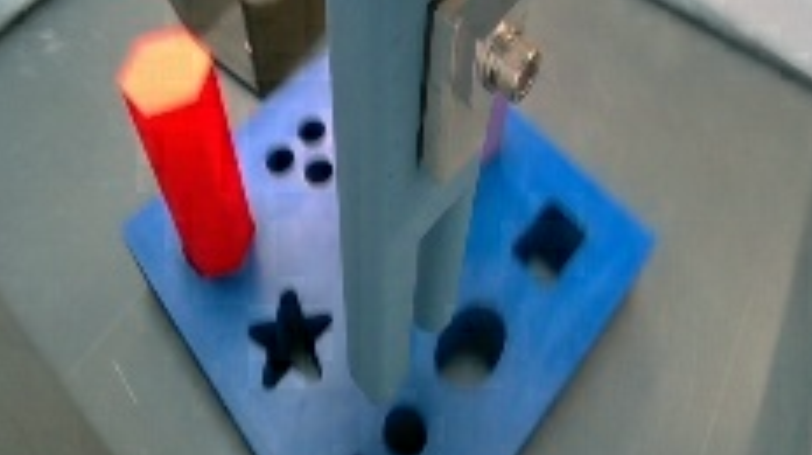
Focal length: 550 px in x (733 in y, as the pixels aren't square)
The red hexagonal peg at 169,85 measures 4 centimeters across.
